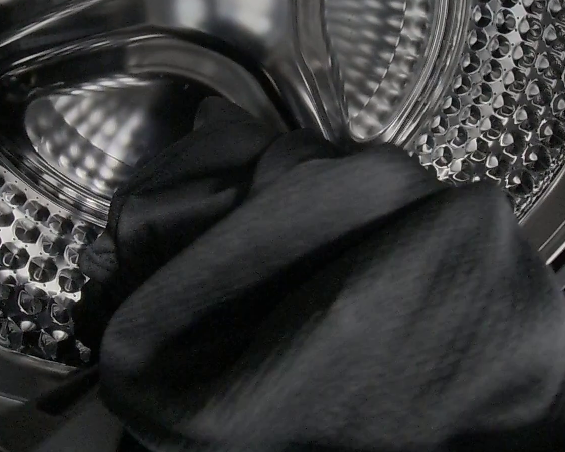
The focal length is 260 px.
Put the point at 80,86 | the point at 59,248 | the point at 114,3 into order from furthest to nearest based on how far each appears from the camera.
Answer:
the point at 59,248 → the point at 80,86 → the point at 114,3

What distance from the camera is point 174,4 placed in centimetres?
13.8

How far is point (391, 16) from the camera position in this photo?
8.46 inches

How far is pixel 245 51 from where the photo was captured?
7.09 inches

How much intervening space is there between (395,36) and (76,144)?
13.97 inches

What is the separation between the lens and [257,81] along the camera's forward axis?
0.196 m

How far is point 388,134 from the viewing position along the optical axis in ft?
1.022

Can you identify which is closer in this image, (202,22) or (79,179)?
(202,22)

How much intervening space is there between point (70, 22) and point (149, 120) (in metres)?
0.108

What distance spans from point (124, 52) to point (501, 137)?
350 millimetres

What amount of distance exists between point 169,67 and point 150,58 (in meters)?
0.016

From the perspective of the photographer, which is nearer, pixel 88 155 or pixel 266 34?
pixel 266 34

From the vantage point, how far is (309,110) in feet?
0.776

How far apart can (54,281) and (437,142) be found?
41.6 cm

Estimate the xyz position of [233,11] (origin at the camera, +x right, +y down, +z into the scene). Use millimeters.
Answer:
(-35, -158, 155)

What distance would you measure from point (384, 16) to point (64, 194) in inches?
14.96

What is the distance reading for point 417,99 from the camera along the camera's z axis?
11.29 inches

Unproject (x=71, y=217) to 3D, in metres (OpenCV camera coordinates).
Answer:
(-0.217, -0.007, 0.220)

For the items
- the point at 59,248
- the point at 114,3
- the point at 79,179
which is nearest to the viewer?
the point at 114,3

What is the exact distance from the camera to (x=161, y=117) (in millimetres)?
210

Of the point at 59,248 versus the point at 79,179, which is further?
the point at 79,179

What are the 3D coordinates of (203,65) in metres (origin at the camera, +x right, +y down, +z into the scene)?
(-0.060, -0.124, 0.175)

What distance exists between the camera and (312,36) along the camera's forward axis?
0.609 feet
